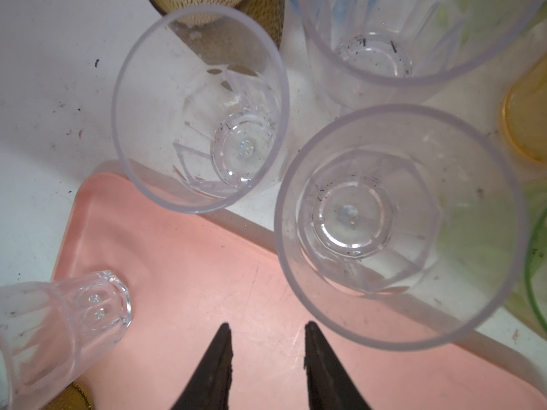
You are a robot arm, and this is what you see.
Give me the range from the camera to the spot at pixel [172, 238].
That's 19.6 centimeters.

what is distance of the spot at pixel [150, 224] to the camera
Maybe 19.9 centimeters.

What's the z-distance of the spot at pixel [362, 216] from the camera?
I'd say 17.0 centimeters.

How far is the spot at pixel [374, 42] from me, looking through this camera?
That's 16.7 centimeters.

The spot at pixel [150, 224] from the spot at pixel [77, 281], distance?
My estimate is 6.7 centimeters.

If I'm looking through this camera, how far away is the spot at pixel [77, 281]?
Estimated at 17.9 centimeters.

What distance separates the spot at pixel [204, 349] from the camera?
19.2 centimeters, roughly.

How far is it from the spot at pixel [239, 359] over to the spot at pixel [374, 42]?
Estimated: 24.8 centimeters.

